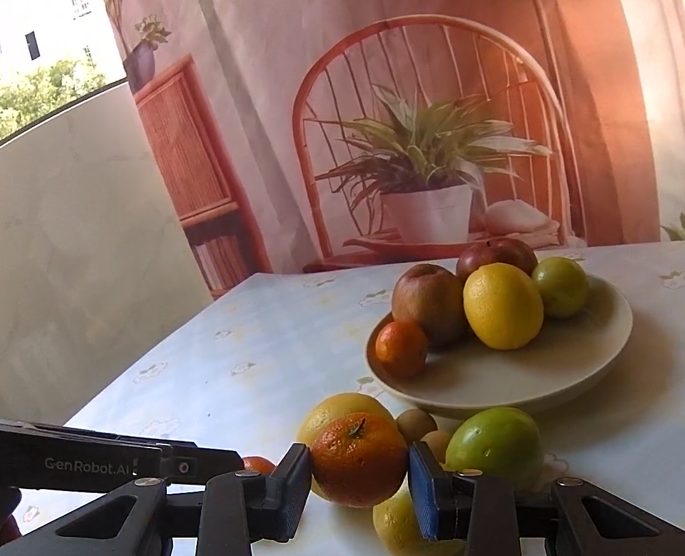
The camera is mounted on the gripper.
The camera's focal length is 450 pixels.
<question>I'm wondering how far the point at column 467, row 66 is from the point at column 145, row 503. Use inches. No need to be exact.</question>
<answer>approximately 23 inches</answer>
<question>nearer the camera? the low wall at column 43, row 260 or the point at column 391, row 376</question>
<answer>the point at column 391, row 376</answer>
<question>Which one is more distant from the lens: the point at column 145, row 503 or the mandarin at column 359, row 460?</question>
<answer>the mandarin at column 359, row 460</answer>
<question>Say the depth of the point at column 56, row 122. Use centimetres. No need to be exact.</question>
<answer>approximately 90 centimetres</answer>
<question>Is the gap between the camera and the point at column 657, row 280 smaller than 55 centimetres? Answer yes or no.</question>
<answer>yes</answer>
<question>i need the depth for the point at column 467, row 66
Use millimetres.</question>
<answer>approximately 534 millimetres</answer>
